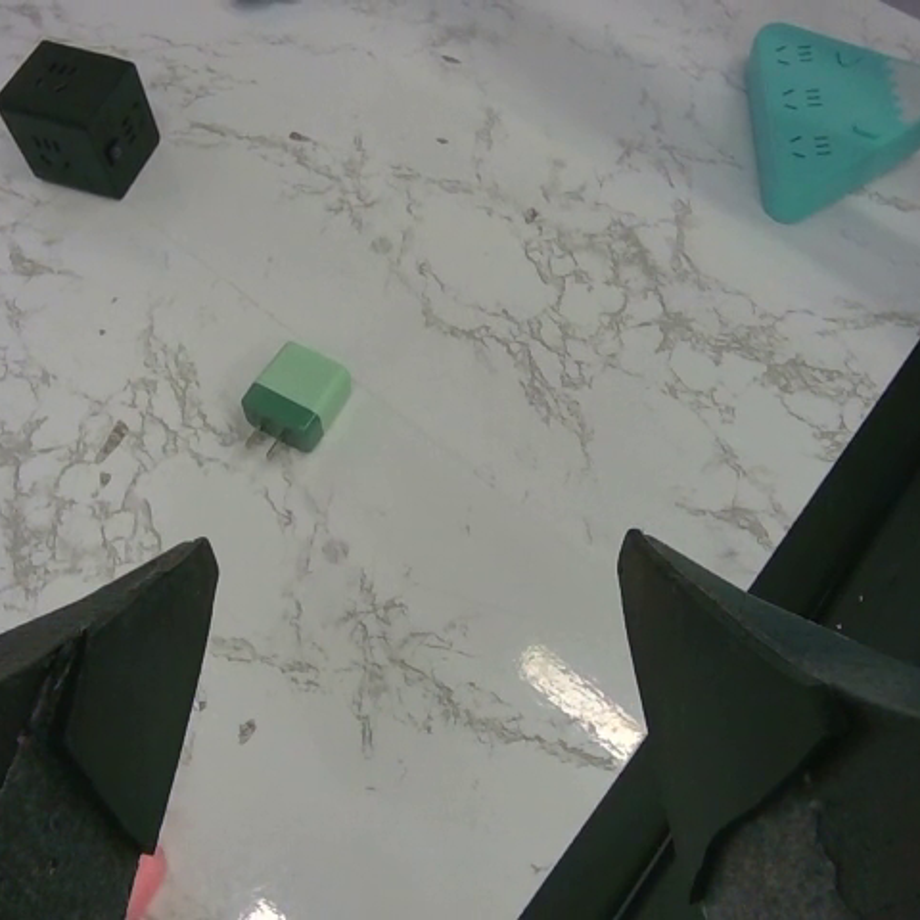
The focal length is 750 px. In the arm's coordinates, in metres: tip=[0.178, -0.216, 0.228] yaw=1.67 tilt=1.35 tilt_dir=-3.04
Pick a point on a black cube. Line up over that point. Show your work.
Black cube: pixel (73, 106)
Where the gripper would land: (415, 721)
Offset right in the image ≈ -0.193 m
Offset up in the image ≈ 0.318 m
Image right, in the arm's axes = (cos(yaw), sin(yaw)) = (cos(1.67), sin(1.67)) = (-0.099, 0.995)
Image up, in the arm's axes = (-sin(yaw), cos(yaw)) = (-0.995, -0.099)
Move = offset right · image right + offset up · image up = -0.193 · (-0.099, 0.995) + 0.318 · (-0.995, -0.099) = (-0.297, -0.224) m
Target = tip + move = (0.178, -0.216) + (-0.297, -0.224) = (-0.119, -0.440) m
Distance to move = √((-0.297)² + (-0.224)²) = 0.372 m
Lined up already (within 0.02 m)? 0.372 ≥ 0.02, so no
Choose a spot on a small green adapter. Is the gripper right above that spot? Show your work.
Small green adapter: pixel (294, 401)
Where the gripper would land: (415, 721)
Offset right in the image ≈ -0.062 m
Offset up in the image ≈ 0.149 m
Image right, in the arm's axes = (cos(yaw), sin(yaw)) = (cos(1.67), sin(1.67)) = (-0.099, 0.995)
Image up, in the arm's axes = (-sin(yaw), cos(yaw)) = (-0.995, -0.099)
Move = offset right · image right + offset up · image up = -0.062 · (-0.099, 0.995) + 0.149 · (-0.995, -0.099) = (-0.142, -0.076) m
Target = tip + move = (0.178, -0.216) + (-0.142, -0.076) = (0.036, -0.292) m
Distance to move = √((-0.142)² + (-0.076)²) = 0.161 m
Lined up (within 0.02 m)? 0.161 ≥ 0.02, so no
